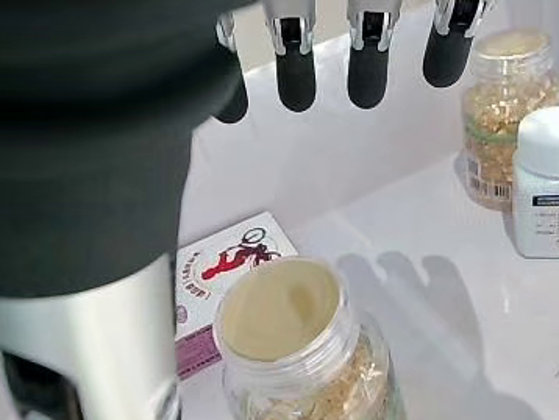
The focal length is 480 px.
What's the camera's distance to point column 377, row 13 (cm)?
Roughly 11.4cm.
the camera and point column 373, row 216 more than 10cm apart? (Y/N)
Y.
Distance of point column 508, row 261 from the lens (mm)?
About 243mm from the camera.
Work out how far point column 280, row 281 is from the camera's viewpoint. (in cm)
Maybe 14.7cm.
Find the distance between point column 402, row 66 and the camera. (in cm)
Its depth is about 29.1cm.
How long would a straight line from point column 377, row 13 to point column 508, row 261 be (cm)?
Around 17.9cm.
